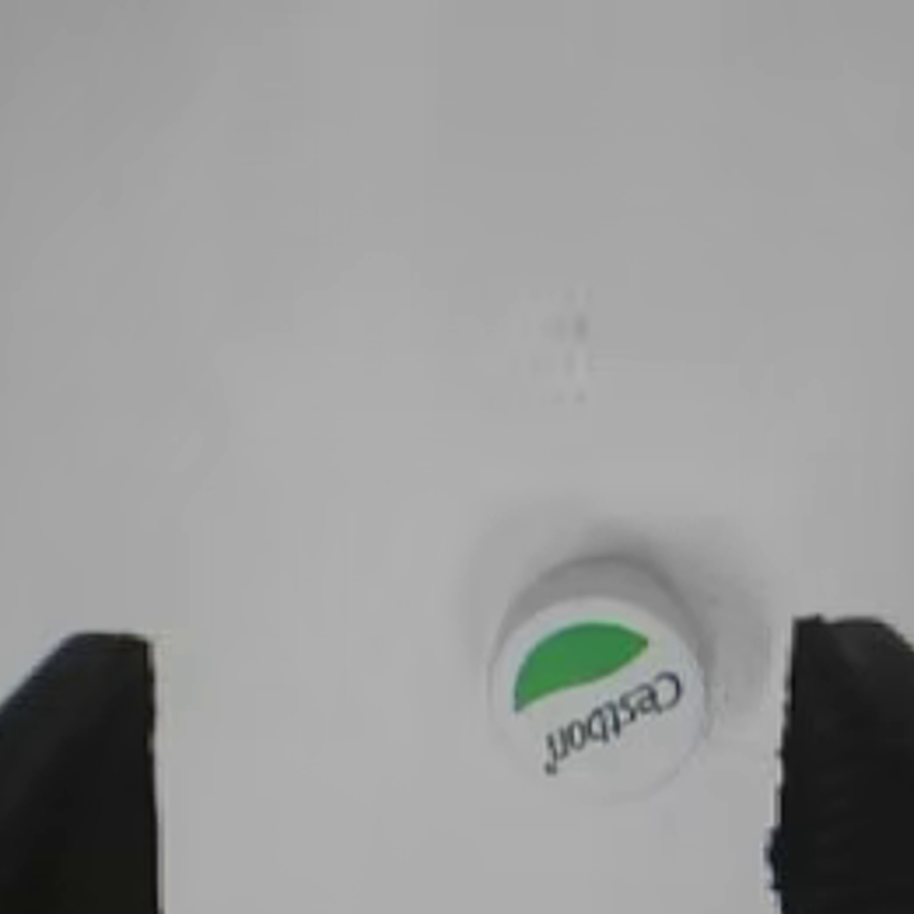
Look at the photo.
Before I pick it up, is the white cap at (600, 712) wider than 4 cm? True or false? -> False.
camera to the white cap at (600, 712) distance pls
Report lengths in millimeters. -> Roughly 241 mm.
